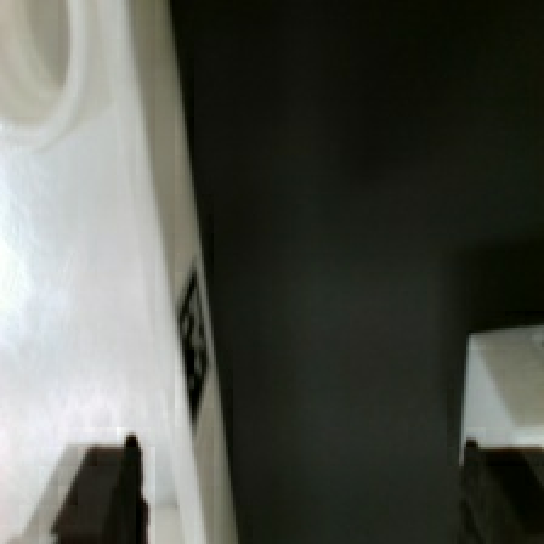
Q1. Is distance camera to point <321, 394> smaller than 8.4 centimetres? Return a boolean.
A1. false

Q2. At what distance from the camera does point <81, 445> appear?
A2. 14.5 centimetres

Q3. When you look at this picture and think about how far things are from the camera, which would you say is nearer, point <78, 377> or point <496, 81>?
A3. point <496, 81>

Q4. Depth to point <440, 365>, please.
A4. 13.4 centimetres

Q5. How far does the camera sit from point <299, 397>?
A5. 13.9 centimetres

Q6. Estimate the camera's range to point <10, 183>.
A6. 12.2 centimetres

